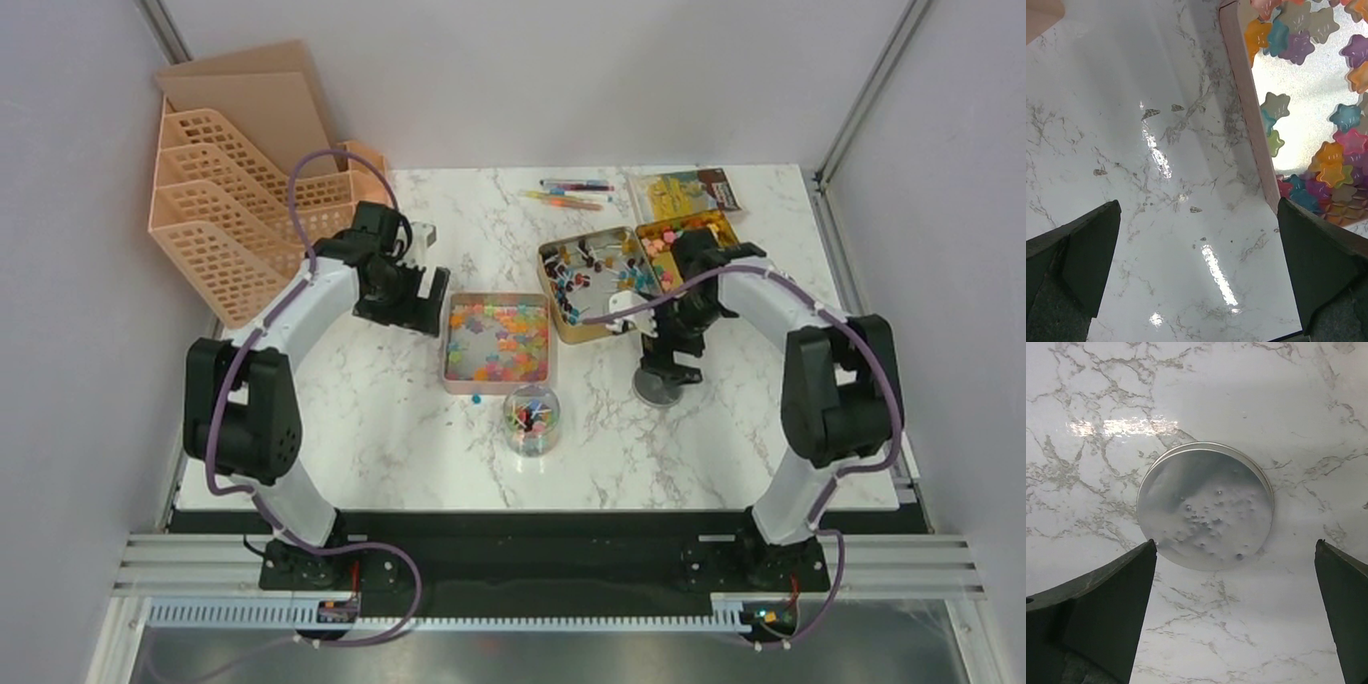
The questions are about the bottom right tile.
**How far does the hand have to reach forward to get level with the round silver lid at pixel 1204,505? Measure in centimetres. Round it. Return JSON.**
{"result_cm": 4}

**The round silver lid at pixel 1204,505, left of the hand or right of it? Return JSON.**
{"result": "left"}

